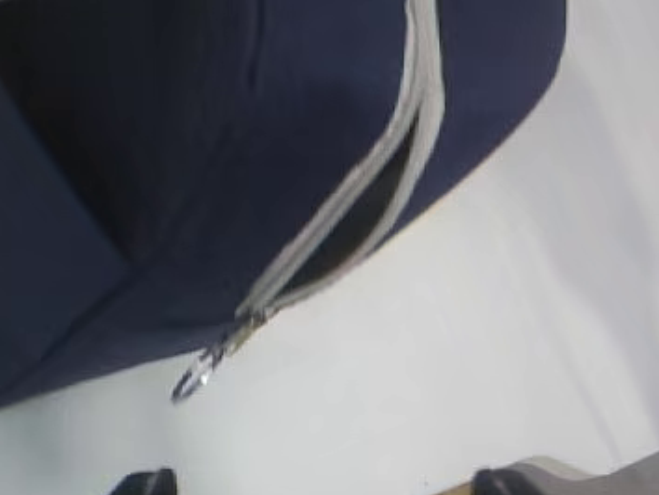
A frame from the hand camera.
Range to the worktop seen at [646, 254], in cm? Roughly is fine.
approximately 63 cm

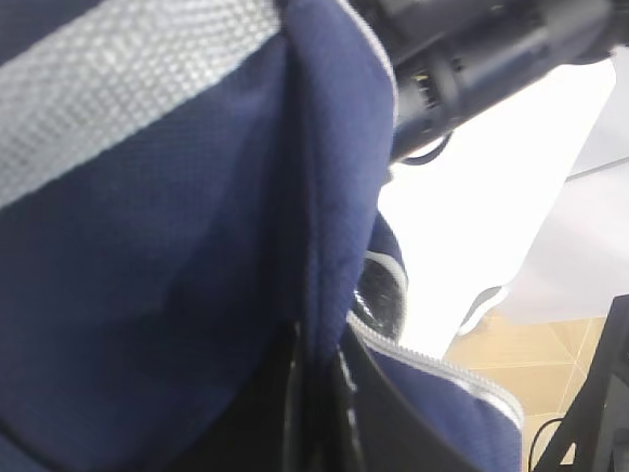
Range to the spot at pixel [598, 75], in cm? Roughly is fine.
approximately 65 cm

